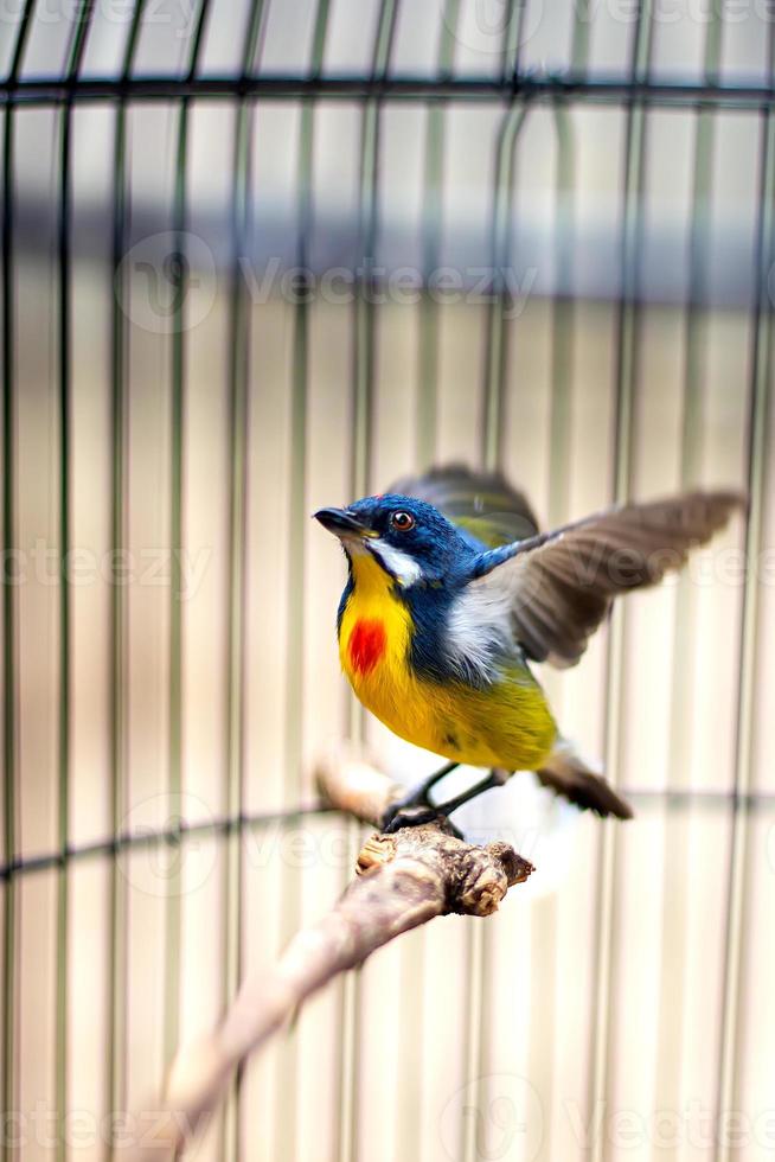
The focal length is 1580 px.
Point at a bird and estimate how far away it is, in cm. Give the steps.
Position in the image: (491, 620)
Endpoints: (380, 720), (736, 492)
Apparent span = sqrt((736 - 380)**2 + (720 - 492)**2) = 423 px
Actual span ~ 8.4 cm
Distance = focal length * actual span / apparent span = 1580 * 8.4 / 423 = 31.4 cm
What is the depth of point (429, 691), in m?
0.314
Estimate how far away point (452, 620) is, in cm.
31.4
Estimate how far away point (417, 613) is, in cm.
31.2
